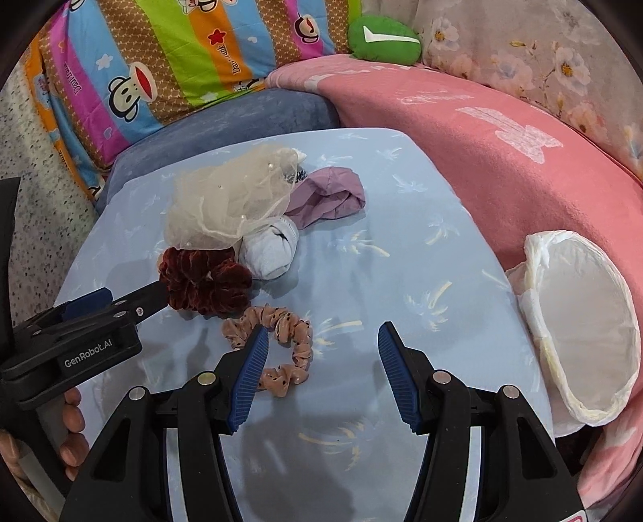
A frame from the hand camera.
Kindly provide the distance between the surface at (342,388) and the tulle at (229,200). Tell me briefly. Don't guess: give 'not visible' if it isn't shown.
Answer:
approx 0.16 meters
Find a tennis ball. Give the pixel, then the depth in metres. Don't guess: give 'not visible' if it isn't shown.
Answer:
not visible
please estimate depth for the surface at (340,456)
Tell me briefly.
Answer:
The camera is 0.13 meters from the surface at (340,456).
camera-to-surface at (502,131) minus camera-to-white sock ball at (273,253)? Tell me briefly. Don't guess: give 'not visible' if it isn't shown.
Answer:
Close to 0.13 meters.
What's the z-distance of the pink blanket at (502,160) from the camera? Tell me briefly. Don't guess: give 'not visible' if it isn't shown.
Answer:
About 0.29 meters.
